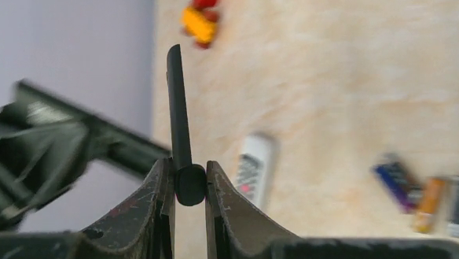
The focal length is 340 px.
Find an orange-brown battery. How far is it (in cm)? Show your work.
Location: (427, 208)
Edge pixels: (420, 231), (436, 177)
Size in the image = √((436 - 420)² + (231 - 177)²) = 56 px
Physical size ≈ 4.3 cm
Distance = focal length × physical size / size in the image = 340 × 4.3 / 56 = 26.1 cm
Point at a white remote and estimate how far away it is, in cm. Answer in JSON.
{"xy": [258, 151], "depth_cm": 42.1}
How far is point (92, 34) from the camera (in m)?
0.832
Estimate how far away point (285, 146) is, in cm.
40.0
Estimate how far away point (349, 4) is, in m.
0.334
